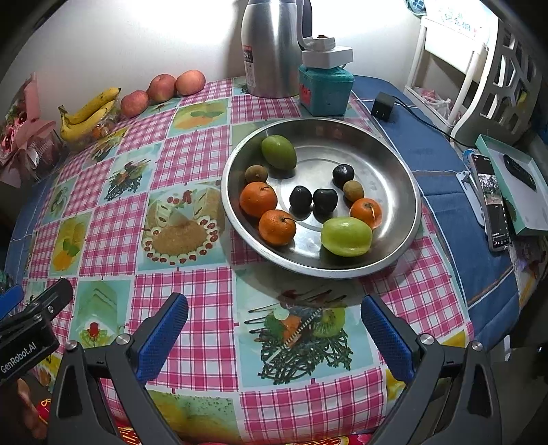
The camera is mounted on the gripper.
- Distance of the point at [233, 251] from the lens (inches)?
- It's about 8.7 inches away.
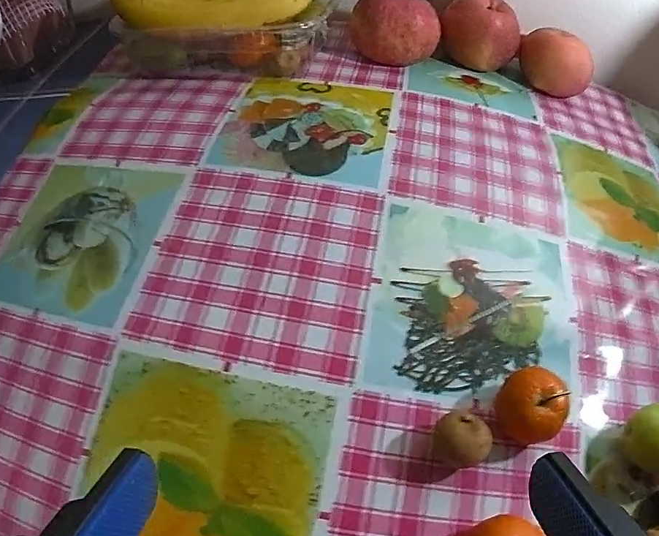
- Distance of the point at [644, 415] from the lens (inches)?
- It's about 6.9 inches away.
